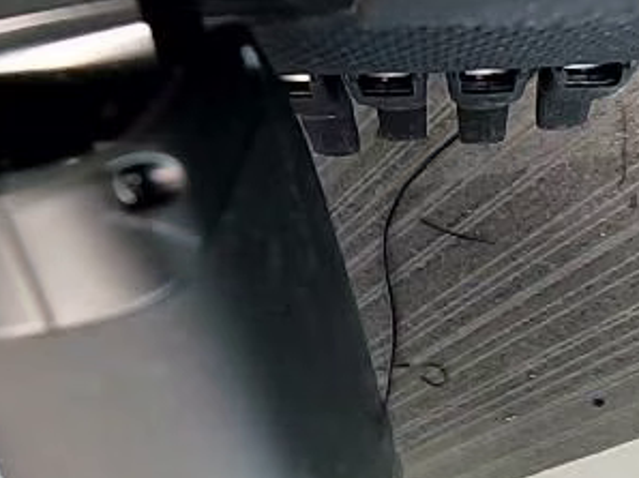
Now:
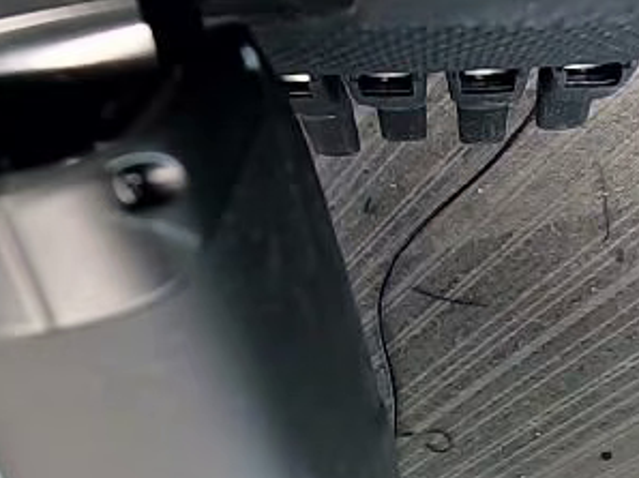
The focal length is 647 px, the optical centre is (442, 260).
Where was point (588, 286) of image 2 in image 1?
[598, 230]
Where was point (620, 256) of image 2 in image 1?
[634, 202]
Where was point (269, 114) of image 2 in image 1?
on the gripper
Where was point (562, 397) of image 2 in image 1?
[560, 340]
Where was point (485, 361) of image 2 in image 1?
[487, 298]
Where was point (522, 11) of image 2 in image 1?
on the gripper
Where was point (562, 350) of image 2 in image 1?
[565, 293]
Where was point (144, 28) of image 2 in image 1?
on the gripper
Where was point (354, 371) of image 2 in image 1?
on the gripper
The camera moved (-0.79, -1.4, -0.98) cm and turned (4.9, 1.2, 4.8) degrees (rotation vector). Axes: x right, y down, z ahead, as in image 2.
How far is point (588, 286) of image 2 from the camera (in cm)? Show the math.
Match in image 1: (598, 230)
Lens distortion: small
With the camera's turn undone = (598, 230) rotated by (-4.9, -1.2, -4.8) degrees = (583, 273)
Disparity in y = 273 − 286 = -13 px
Pixels from centre = 273 − 260 = 13 px
Depth = (focal length × move down − pixels from centre × move ahead) / disparity = (647 × (-1.4) − 13 × (-0.98)) / (-13) = (-905.8 − (-12.74)) / (-13) = -893.06 / (-13) = 68.7 cm
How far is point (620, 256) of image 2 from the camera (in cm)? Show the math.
Match in image 1: (634, 202)
Lens distortion: small
With the camera's turn undone = (634, 202) rotated by (-4.9, -1.2, -4.8) degrees = (615, 242)
Disparity in y = 242 − 256 = -14 px
Pixels from centre = 242 − 260 = -18 px
Depth = (focal length × move down − pixels from centre × move ahead) / disparity = (647 × (-1.4) − (-18) × (-0.98)) / (-14) = (-905.8 − 17.64) / (-14) = -923.44 / (-14) = 66.0 cm
